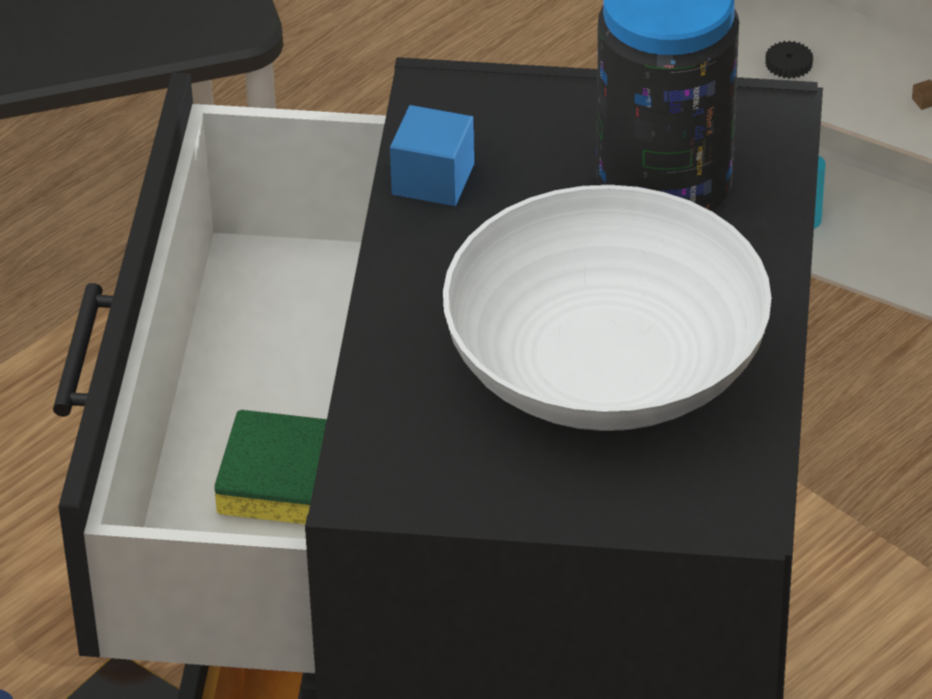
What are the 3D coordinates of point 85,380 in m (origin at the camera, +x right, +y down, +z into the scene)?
(-0.301, 0.025, 2.922)

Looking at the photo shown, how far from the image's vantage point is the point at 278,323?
2341 mm

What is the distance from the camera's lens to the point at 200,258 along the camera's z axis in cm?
235.8

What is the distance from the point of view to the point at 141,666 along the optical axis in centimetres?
269.8

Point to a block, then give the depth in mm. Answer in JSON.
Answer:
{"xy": [432, 155], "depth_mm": 2187}

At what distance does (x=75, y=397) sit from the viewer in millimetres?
2203

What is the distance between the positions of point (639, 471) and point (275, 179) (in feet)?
1.373

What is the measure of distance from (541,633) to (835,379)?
6.231ft

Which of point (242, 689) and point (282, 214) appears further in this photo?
point (242, 689)

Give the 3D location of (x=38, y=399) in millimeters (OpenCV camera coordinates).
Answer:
(-336, 39, 2909)

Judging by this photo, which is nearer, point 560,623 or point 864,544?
point 560,623

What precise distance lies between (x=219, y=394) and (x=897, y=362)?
1760 mm

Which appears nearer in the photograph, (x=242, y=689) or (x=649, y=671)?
(x=649, y=671)

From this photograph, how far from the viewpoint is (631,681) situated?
2.087m

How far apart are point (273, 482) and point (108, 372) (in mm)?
136

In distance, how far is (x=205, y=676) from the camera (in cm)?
254.4

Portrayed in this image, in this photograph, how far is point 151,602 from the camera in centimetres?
211.0

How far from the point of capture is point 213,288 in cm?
236.5
